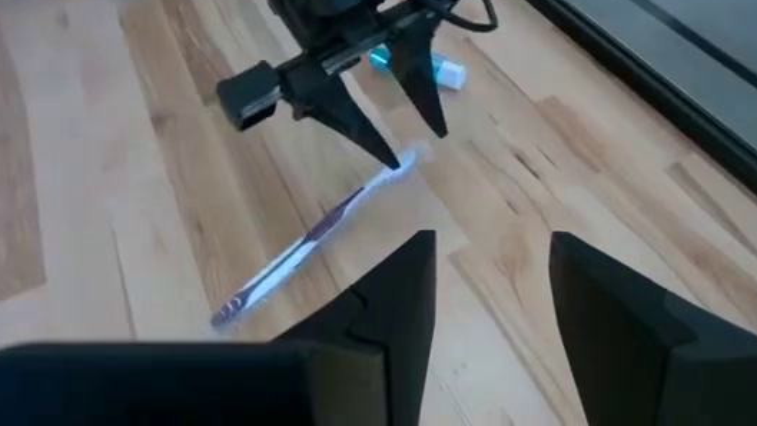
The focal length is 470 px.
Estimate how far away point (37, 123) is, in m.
0.393
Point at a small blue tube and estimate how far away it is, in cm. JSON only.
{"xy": [447, 69], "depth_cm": 42.6}
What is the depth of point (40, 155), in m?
0.372
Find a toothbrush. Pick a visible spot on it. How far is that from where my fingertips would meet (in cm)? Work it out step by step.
Where the fingertips would meet: pixel (494, 250), depth ≈ 10.9 cm
Toothbrush: pixel (256, 290), depth ≈ 31.2 cm
Forward = object depth - fingertip depth = 31.2 - 10.9 = 20.3 cm
Right of the fingertips ≈ -14.0 cm
Down from the fingertips ≈ 6.2 cm
Straight-line distance = sqrt(forward^2 + right^2 + down^2) = sqrt(20.3^2 + (-14.0)^2 + 6.2^2) = 25.4 cm
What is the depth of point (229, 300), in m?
0.306
